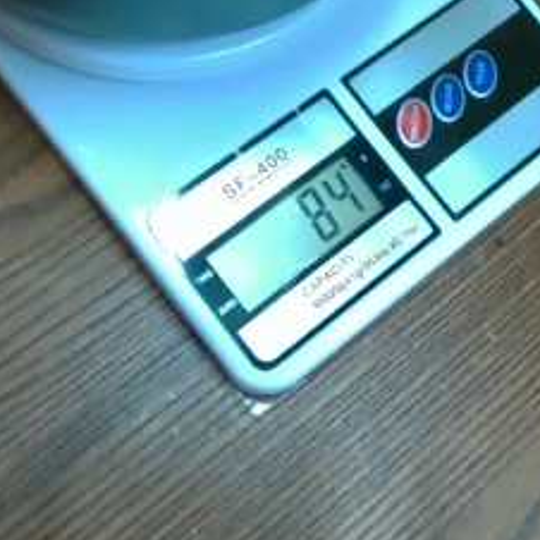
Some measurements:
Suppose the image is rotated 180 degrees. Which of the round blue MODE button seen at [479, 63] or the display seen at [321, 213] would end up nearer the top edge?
the display
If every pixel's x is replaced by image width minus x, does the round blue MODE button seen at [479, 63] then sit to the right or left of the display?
left
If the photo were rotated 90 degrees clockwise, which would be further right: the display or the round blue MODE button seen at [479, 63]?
the round blue MODE button
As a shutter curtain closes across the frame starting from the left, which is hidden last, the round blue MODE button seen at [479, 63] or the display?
the round blue MODE button
